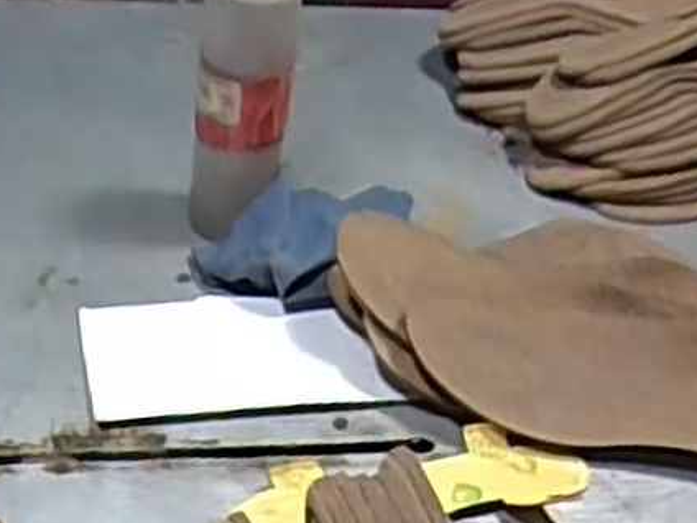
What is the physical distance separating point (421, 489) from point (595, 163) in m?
0.616

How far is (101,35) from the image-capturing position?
101.6cm

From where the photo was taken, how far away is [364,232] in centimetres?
72.3

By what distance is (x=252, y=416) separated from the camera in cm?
67.6

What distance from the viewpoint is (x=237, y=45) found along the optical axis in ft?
2.368

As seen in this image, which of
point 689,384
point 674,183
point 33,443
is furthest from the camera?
point 674,183

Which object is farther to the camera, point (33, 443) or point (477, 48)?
point (477, 48)

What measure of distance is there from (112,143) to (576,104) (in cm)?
34.0

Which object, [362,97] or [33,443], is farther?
[362,97]

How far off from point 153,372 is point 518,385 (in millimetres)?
210

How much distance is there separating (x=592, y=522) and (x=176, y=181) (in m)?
0.374

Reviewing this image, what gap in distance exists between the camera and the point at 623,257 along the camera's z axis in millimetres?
805

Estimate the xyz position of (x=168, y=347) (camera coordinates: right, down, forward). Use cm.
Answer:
(-10.8, 5.1, 70.7)

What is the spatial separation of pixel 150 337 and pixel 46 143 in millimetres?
224

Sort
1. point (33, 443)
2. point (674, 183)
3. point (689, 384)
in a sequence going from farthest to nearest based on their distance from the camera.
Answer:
1. point (674, 183)
2. point (689, 384)
3. point (33, 443)

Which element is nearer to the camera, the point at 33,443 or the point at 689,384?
the point at 33,443

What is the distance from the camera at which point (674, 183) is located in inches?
35.88

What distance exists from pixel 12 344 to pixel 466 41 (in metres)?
0.473

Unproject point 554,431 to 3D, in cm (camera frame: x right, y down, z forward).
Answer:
(11.5, 9.6, 68.4)

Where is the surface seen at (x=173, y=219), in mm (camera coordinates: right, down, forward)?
(-119, -28, 810)

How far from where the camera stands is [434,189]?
88.8cm

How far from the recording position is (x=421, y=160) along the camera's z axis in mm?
926

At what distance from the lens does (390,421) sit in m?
0.686
